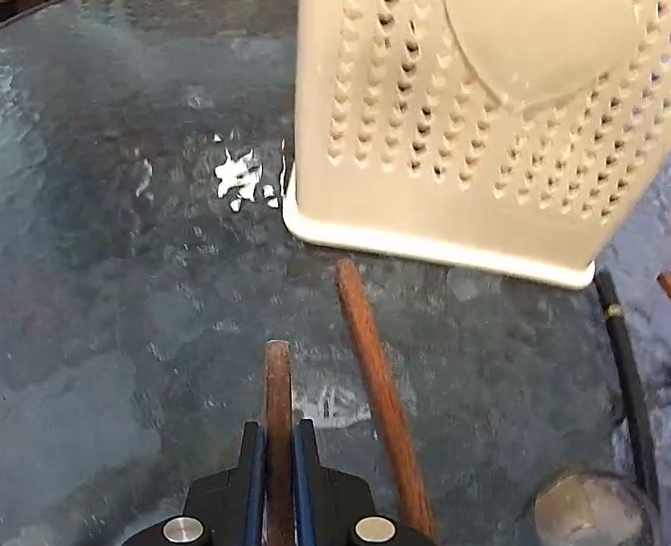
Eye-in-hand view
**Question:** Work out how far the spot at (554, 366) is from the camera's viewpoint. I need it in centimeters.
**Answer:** 16.7

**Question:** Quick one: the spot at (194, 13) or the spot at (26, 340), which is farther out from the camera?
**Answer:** spot at (194, 13)

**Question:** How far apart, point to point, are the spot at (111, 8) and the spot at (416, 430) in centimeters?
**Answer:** 42.0

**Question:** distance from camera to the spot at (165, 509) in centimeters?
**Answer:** 11.8

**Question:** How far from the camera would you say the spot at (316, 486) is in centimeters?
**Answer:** 8.8

